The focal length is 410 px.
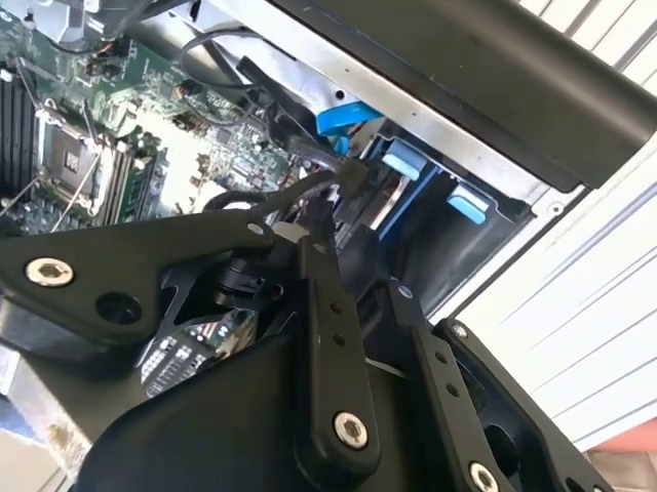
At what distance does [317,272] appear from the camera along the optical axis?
108 millimetres

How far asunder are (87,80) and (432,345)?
15.06 inches

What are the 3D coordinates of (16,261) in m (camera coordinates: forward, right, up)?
(0.067, -0.051, -0.003)

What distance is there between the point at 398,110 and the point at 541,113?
0.047 metres

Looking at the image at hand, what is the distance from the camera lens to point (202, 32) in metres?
0.223

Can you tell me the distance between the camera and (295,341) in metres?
0.087

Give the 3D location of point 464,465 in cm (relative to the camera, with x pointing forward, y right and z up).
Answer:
(6.7, 2.3, -3.7)

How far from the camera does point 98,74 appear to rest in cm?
34.3

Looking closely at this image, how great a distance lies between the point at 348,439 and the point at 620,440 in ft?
2.099

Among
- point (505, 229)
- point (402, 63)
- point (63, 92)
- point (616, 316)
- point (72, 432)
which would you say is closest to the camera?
point (72, 432)

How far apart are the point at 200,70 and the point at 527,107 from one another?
273 millimetres

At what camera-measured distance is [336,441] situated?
0.062 meters

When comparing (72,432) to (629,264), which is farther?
(629,264)

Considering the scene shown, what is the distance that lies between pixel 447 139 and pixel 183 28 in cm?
26.6

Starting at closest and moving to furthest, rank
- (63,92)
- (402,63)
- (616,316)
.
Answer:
(402,63), (616,316), (63,92)

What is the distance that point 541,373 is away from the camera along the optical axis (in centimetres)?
38.4

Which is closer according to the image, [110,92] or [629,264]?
[629,264]

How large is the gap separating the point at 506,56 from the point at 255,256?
0.101 metres

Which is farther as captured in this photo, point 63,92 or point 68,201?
point 68,201

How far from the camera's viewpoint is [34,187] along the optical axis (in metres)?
0.431

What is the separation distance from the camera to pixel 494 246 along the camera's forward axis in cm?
17.4

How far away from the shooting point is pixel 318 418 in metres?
0.064

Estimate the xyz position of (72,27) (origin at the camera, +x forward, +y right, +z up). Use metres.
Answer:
(0.244, -0.154, 0.132)
